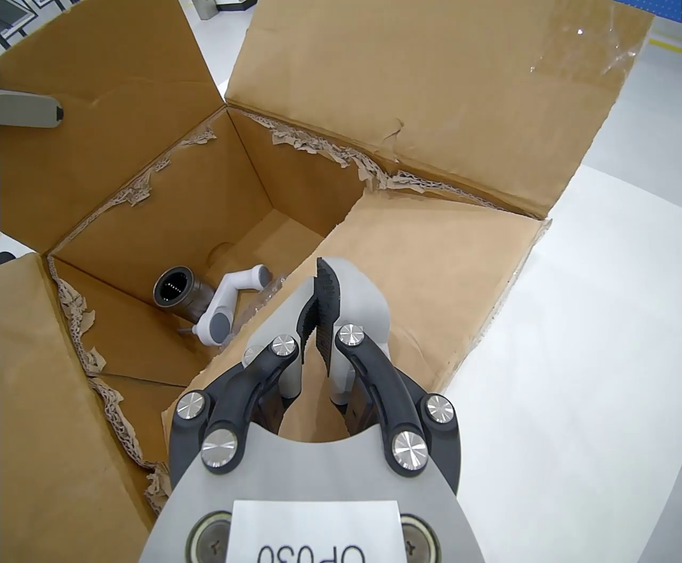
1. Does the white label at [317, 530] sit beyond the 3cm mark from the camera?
yes
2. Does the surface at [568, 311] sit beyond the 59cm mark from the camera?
no
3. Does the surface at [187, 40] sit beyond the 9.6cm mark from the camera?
yes
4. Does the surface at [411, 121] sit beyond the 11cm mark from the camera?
yes
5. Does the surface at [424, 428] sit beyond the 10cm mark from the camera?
no
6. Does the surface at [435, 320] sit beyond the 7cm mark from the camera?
yes
